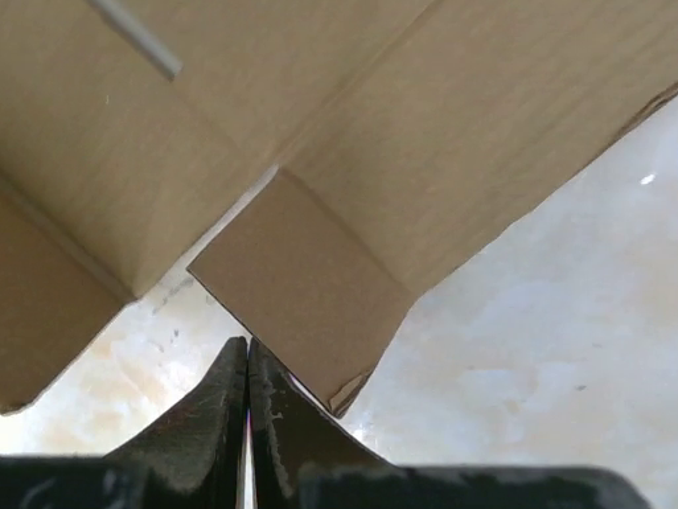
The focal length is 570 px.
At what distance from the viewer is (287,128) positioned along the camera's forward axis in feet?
0.437

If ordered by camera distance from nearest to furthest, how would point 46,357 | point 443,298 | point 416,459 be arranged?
point 46,357, point 443,298, point 416,459

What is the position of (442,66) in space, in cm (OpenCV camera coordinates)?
(2.2, -4.0, 12.7)

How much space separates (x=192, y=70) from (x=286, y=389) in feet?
0.248

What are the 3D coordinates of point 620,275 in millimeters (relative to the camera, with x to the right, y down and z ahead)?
(66, 5, 143)

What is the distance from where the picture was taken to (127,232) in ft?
0.476

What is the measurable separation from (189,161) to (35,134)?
40 mm

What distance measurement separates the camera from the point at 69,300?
0.437ft

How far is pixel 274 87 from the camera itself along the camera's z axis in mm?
130

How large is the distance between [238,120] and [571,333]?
0.097m

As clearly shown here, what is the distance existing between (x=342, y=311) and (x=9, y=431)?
0.128 metres

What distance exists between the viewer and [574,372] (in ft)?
0.505

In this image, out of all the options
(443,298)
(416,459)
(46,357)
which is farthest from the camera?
(416,459)

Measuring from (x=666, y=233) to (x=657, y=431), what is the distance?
5.6 cm

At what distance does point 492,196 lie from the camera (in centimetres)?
13.7

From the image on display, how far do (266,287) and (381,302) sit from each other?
0.030 m

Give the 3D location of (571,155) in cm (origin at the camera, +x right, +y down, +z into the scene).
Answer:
(5.0, -2.2, 13.3)

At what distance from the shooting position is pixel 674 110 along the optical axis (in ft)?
0.422

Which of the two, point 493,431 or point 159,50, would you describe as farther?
point 493,431

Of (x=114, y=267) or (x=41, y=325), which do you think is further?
(x=114, y=267)

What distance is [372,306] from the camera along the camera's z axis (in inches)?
5.34

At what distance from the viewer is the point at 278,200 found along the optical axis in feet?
0.429

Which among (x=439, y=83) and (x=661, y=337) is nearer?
(x=439, y=83)
